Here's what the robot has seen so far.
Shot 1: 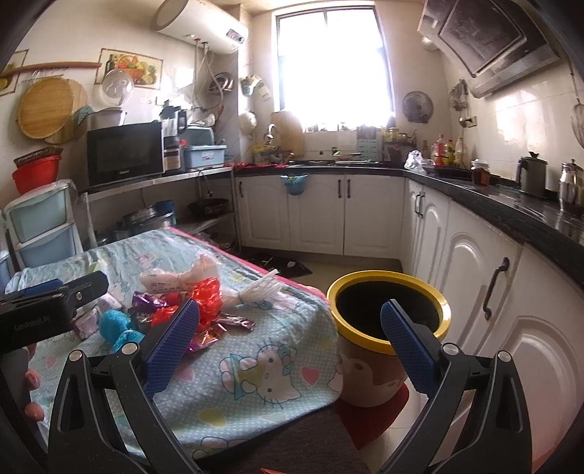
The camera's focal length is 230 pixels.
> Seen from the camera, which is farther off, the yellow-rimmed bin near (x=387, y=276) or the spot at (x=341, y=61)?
The spot at (x=341, y=61)
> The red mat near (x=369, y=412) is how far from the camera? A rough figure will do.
About 39 centimetres
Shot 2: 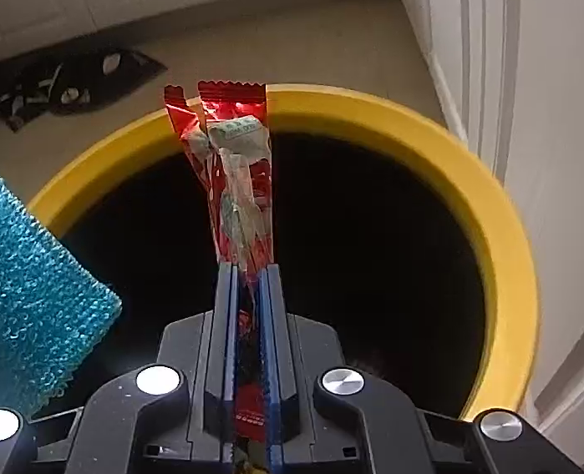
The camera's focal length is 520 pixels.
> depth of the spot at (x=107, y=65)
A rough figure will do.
About 134 centimetres
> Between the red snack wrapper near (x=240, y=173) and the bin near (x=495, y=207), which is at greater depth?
The bin
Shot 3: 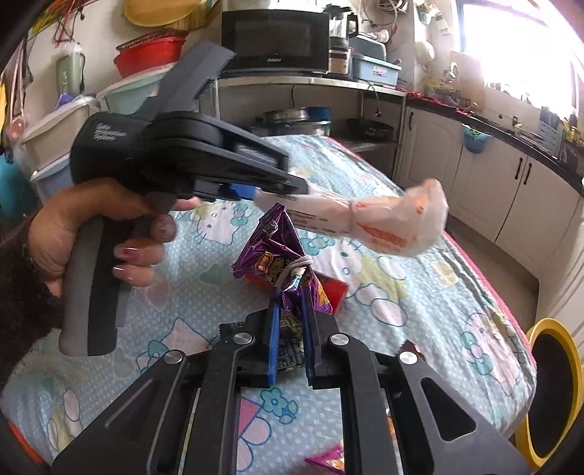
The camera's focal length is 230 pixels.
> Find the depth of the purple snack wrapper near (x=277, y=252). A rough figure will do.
About 14 centimetres
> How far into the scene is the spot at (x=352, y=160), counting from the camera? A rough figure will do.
About 47 centimetres
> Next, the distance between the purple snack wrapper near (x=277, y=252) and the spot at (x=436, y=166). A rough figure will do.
About 144 centimetres
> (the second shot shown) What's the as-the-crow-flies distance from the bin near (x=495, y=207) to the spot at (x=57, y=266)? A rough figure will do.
About 18 centimetres
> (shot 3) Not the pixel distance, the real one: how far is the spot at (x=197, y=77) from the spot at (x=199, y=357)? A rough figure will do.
About 14 centimetres
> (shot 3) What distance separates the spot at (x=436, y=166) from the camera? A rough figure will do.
About 113 centimetres
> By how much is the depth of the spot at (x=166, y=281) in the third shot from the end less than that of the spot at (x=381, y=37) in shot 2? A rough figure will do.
78 centimetres
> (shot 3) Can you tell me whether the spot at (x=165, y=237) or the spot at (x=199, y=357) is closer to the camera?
The spot at (x=199, y=357)
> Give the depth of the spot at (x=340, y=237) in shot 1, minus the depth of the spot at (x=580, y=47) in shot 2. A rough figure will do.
135 centimetres
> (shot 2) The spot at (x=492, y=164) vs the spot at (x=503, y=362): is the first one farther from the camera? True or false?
True
